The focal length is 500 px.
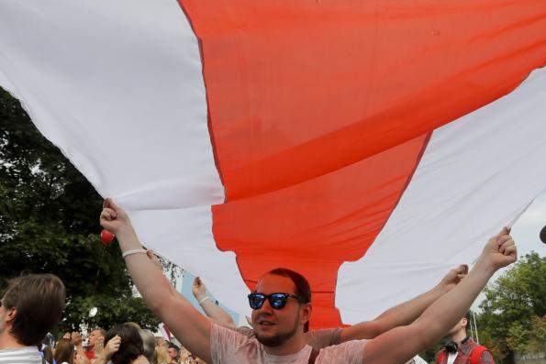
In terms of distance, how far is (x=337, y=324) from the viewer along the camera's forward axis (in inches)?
173

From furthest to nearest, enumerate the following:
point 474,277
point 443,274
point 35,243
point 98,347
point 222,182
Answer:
point 35,243 → point 98,347 → point 443,274 → point 222,182 → point 474,277

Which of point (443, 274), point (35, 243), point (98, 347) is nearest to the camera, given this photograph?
point (443, 274)

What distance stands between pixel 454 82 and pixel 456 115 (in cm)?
26

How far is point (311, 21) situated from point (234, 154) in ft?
2.59

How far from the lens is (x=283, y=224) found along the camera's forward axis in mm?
3064

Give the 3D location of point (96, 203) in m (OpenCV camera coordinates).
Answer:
(-6.14, 0.71, 18.42)

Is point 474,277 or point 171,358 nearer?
point 474,277

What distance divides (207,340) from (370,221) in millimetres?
1255

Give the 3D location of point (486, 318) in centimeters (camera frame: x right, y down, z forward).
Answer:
(3223, 2057, 7352)

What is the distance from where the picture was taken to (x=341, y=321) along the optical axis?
4.29 m

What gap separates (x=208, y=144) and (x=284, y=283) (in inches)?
30.6

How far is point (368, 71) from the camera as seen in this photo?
217 centimetres

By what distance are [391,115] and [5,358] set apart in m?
2.11

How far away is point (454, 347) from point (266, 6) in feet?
12.7

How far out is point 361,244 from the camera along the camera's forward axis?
3.26 meters

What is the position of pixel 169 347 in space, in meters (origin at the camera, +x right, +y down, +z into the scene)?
(-2.08, 3.36, 10.68)

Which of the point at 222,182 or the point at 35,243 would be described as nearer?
the point at 222,182

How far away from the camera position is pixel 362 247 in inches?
129

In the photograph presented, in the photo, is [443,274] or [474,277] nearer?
[474,277]

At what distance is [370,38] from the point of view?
2.07 metres

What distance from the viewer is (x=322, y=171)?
8.66ft

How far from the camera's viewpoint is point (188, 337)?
2.34m
